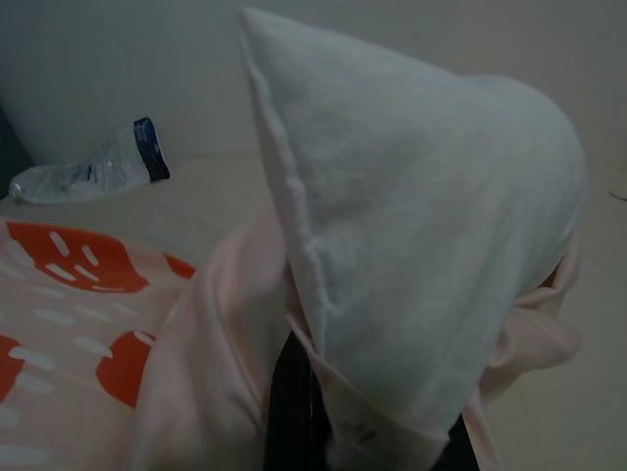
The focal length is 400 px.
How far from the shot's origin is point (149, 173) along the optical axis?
0.876 metres

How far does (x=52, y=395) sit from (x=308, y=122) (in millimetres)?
143

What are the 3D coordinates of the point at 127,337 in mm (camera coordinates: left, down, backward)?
(83, 46, -177)

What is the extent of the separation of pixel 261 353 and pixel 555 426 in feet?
1.370

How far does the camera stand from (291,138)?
6.1cm

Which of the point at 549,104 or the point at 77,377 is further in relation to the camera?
the point at 77,377

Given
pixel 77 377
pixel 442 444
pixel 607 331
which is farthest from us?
pixel 607 331

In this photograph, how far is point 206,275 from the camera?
137 mm

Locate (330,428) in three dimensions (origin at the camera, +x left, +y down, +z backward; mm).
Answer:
(-3, 33, -68)

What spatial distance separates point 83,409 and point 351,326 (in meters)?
0.125

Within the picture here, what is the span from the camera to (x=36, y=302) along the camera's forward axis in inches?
7.27

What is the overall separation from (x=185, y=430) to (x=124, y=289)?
140 millimetres

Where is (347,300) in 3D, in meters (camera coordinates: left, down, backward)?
(-0.005, 0.011, -0.062)

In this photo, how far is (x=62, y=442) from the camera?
129mm

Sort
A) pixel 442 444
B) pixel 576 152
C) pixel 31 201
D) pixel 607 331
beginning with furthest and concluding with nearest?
1. pixel 31 201
2. pixel 607 331
3. pixel 576 152
4. pixel 442 444

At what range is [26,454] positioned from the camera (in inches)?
4.97

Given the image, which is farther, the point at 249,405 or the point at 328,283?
the point at 249,405

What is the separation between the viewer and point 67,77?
853 millimetres

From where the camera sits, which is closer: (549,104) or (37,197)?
(549,104)

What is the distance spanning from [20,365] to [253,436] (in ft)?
0.373

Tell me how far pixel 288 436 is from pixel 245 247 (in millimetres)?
88

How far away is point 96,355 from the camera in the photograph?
162 mm

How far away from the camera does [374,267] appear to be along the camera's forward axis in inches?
2.41
